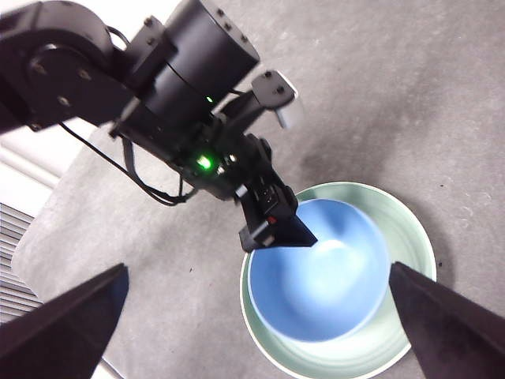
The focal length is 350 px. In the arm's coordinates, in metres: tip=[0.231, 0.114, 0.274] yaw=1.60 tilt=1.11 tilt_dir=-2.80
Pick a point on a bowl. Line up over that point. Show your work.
Bowl: pixel (319, 276)
Going straight down, the gripper lands: below the image
Error right in the image ≈ -0.072 m
Error up in the image ≈ 0.104 m
Image right, in the arm's axes = (cos(yaw), sin(yaw)) = (cos(1.60), sin(1.60)) = (-0.029, 1.000)
Image up, in the arm's axes = (-sin(yaw), cos(yaw)) = (-1.000, -0.029)
Move = error right × image right + error up × image up = -0.072 × (-0.029, 1.000) + 0.104 × (-1.000, -0.029) = (-0.102, -0.075) m
New position = tip + move = (0.231, 0.114) + (-0.102, -0.075) = (0.129, 0.039) m
Distance to move = √((-0.102)² + (-0.075)²) = 0.127 m
Lined up before moving (within 0.02 m)? 0.127 ≥ 0.02, so no
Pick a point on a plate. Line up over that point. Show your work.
Plate: pixel (410, 238)
Going straight down, the gripper lands: below the image
Error right in the image ≈ 0.027 m
Error up in the image ≈ 0.120 m
Image right, in the arm's axes = (cos(yaw), sin(yaw)) = (cos(1.60), sin(1.60)) = (-0.029, 1.000)
Image up, in the arm's axes = (-sin(yaw), cos(yaw)) = (-1.000, -0.029)
Move = error right × image right + error up × image up = 0.027 × (-0.029, 1.000) + 0.120 × (-1.000, -0.029) = (-0.121, 0.024) m
New position = tip + move = (0.231, 0.114) + (-0.121, 0.024) = (0.110, 0.138) m
Distance to move = √((-0.121)² + 0.024²) = 0.123 m
Lined up before moving (within 0.02 m)? 0.123 ≥ 0.02, so no
